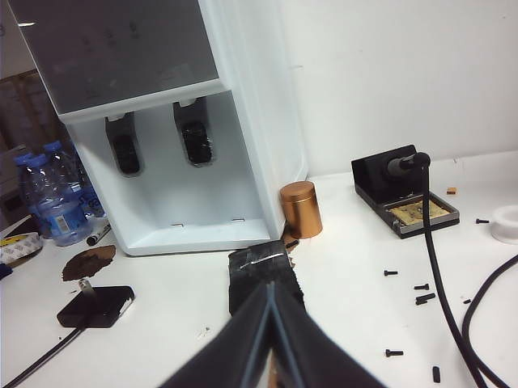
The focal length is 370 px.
object length the small copper-coloured cylinder near (301,209) ... 7.5 centimeters.
true width of the small copper-coloured cylinder near (301,209) ... 4.4 centimeters.
depth at the black soldering-iron stand near (405,197) ... 48.6 centimeters.
viewer distance to the small copper-coloured cylinder near (301,209) ... 46.1 centimeters.
